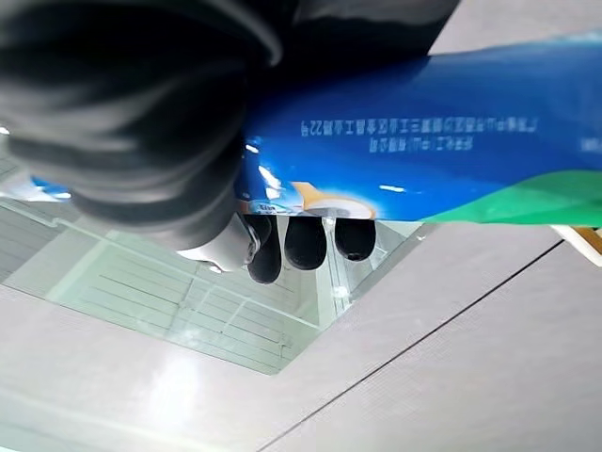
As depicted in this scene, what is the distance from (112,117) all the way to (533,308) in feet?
2.504

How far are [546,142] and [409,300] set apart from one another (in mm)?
593

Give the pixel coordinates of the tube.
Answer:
(423, 141)

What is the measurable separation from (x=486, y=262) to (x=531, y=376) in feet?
1.251

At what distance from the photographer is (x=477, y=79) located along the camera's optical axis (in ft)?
0.203

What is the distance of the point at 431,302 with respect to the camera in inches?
23.72

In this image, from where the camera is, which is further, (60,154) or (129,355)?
(129,355)

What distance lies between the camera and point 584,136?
6.2 cm

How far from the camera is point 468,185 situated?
0.068 metres

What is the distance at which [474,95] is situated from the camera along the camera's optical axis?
62 mm

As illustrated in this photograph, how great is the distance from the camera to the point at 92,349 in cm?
73.2

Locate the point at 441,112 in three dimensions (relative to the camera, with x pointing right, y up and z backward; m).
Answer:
(0.033, 0.027, -0.064)

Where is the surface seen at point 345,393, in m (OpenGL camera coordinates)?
(0.157, -0.402, -0.791)

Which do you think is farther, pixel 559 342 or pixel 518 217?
pixel 559 342

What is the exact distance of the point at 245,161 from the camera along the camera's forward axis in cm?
8.1

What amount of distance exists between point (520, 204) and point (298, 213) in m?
0.056

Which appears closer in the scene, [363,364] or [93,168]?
[93,168]

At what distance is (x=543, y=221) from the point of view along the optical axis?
8.1cm
